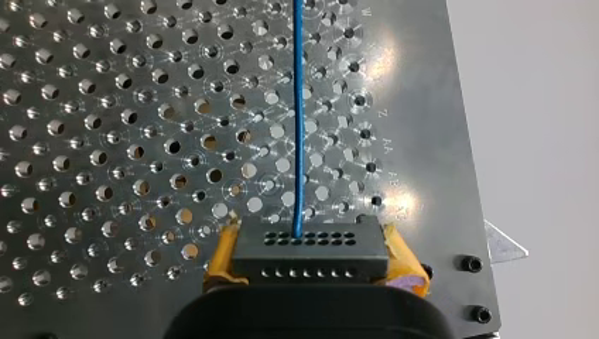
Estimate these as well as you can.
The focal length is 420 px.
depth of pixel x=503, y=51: 10.9 inches
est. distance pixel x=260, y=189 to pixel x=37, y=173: 4.8 inches
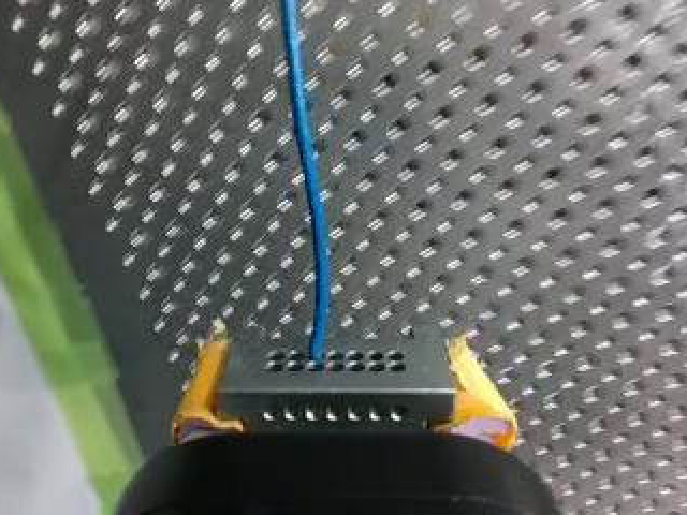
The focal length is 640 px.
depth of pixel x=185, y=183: 12.3 inches
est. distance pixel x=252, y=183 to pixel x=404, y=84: 3.3 inches
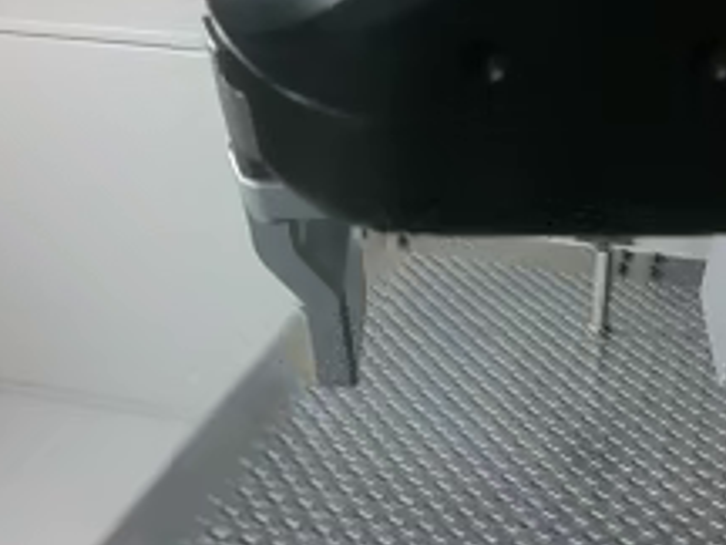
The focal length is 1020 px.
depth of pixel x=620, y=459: 26.3 inches
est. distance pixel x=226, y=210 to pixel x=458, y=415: 39.0 inches
